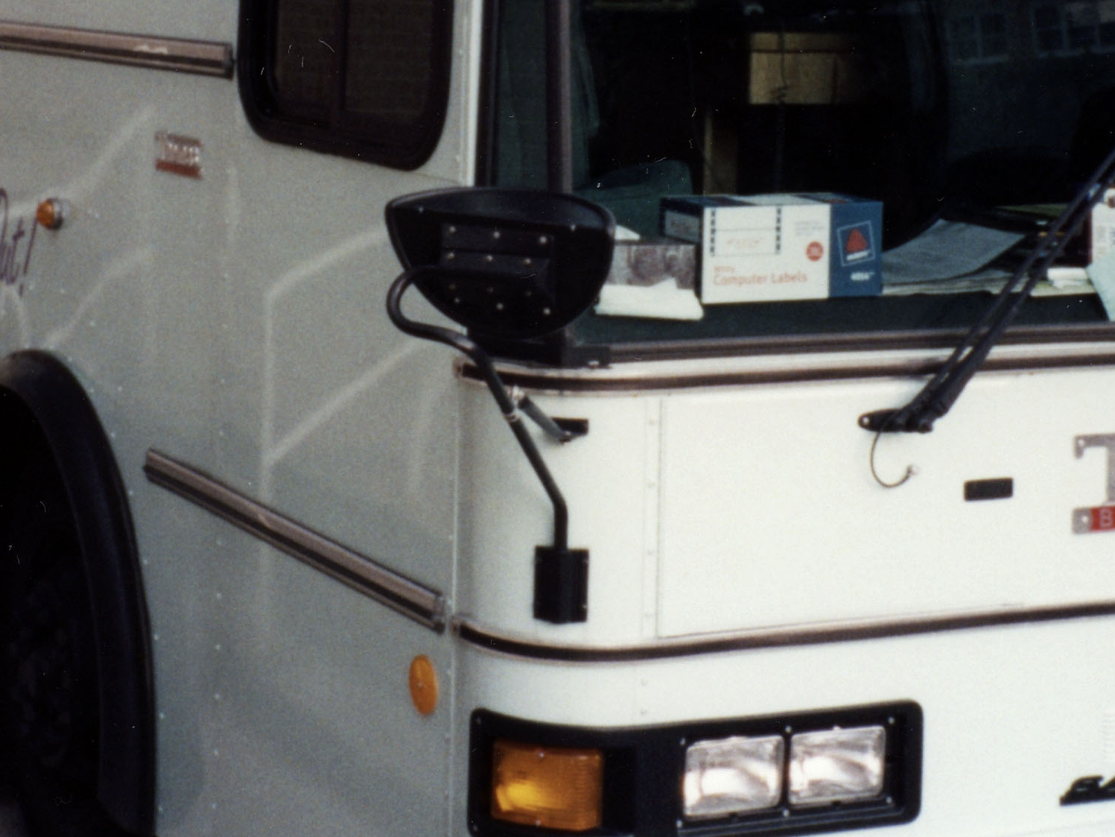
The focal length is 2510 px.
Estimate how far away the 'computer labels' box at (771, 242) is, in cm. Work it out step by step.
Edges: (663, 232), (881, 228)
Physical span ≈ 28.8 cm
Span in pixels = √((881 − 663)² + (232 − 228)²) = 218 px
Depth = focal length × physical span ÷ span in pixels = 2510 × 28.8 ÷ 218 = 331.6 cm
